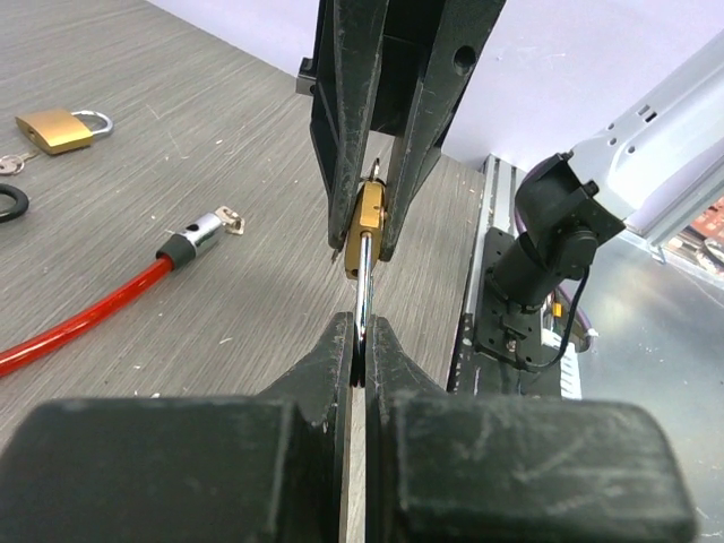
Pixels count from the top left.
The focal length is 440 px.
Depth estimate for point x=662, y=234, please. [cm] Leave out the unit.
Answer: 69.7
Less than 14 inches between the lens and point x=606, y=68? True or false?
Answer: false
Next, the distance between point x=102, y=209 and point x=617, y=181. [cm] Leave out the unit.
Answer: 42.2
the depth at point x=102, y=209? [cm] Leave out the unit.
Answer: 36.8
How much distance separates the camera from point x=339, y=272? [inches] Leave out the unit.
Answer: 16.6
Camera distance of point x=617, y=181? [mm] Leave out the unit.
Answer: 352
